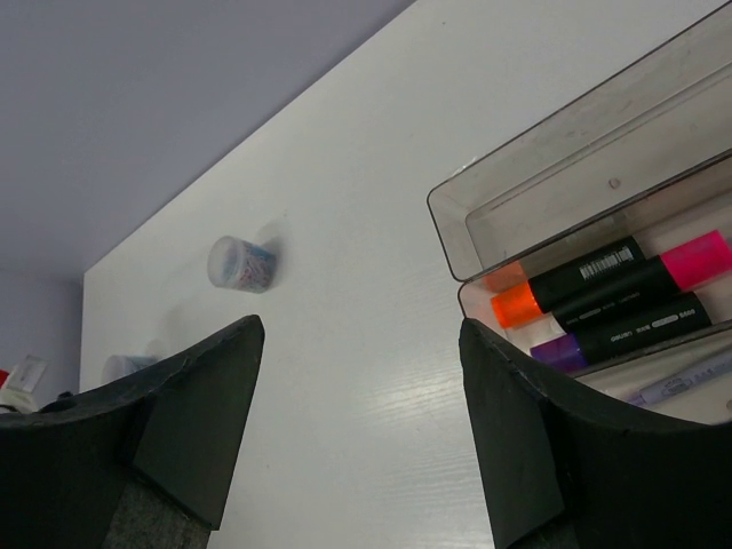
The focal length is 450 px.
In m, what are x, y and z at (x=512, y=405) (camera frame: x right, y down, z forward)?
(0.028, 0.027, 0.090)

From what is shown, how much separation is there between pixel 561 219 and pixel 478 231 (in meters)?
0.07

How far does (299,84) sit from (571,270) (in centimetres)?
40.0

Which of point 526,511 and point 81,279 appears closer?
point 526,511

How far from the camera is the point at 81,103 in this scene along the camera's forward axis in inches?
20.17

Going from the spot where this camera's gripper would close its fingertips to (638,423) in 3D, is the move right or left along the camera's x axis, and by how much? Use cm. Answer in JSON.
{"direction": "right", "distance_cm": 4.3}

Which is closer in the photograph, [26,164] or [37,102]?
[37,102]

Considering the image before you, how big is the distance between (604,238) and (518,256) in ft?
0.19

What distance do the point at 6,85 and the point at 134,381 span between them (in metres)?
0.56

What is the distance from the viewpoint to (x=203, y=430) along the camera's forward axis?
0.10 meters

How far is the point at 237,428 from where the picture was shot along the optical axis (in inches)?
4.90

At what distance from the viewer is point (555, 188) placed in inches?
13.44

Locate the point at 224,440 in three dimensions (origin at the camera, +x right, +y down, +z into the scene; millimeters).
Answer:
(-38, 43, 114)

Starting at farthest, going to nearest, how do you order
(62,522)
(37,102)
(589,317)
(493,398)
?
(37,102), (589,317), (493,398), (62,522)

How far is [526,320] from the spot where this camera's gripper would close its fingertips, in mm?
209

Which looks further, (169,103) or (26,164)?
(26,164)

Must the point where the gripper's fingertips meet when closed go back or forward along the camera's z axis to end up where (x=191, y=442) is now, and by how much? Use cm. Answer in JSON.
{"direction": "back", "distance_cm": 5.5}

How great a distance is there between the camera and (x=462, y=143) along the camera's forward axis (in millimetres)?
399

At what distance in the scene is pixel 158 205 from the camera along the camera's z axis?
721mm

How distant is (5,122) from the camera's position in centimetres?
51.9

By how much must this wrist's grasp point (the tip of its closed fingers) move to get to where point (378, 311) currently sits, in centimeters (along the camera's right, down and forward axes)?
(0.7, 1.8, 27.3)

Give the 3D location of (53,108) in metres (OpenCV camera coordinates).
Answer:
(-0.372, -0.189, 0.512)

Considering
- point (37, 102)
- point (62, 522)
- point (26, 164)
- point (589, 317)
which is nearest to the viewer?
point (62, 522)

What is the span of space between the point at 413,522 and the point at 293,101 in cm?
48.2

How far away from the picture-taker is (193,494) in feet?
0.32

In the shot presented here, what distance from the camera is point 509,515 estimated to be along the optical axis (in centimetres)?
9.2

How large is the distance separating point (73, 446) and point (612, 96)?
33.3 cm
